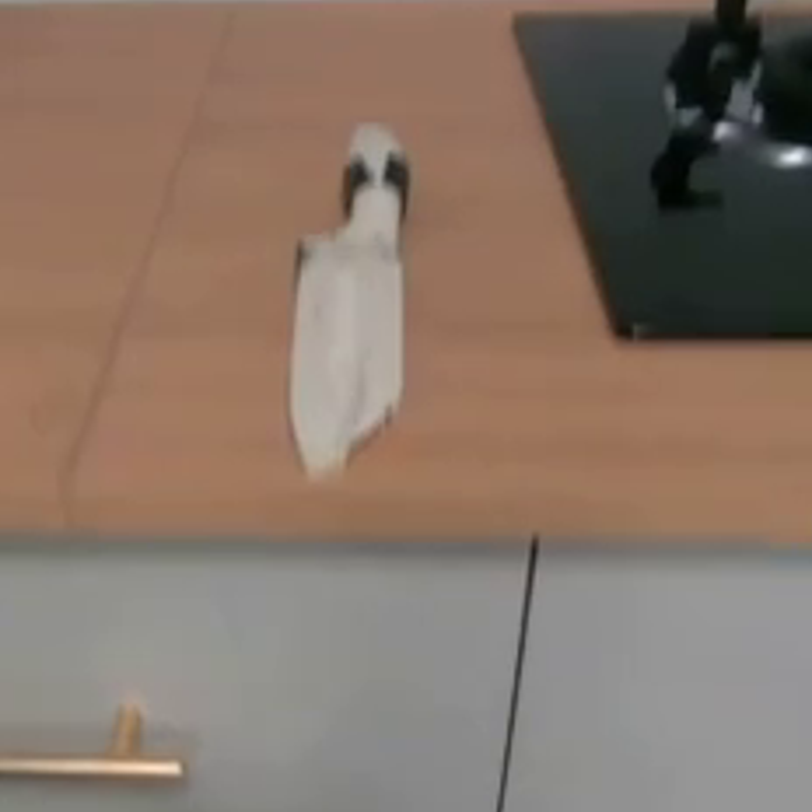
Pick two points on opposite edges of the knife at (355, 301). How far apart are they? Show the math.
Real span ≈ 4.2 cm
Opposite edges: (295, 299), (403, 303)
Span in pixels = sqrt((403 - 295)^2 + (303 - 299)^2) = 108 px
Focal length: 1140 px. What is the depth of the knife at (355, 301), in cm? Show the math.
Depth = focal length * real span / span in pixels = 1140 * 4.2 / 108 = 44.3 cm
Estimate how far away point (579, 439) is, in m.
0.375
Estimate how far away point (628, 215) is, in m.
0.501
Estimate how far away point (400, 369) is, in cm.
40.7
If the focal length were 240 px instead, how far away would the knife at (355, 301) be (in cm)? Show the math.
Depth = focal length * real span / span in pixels = 240 * 4.2 / 108 = 9.3 cm
